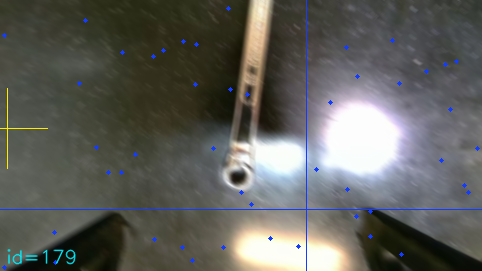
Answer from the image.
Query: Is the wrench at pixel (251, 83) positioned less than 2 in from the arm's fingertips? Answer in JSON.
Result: {"estimate": false}
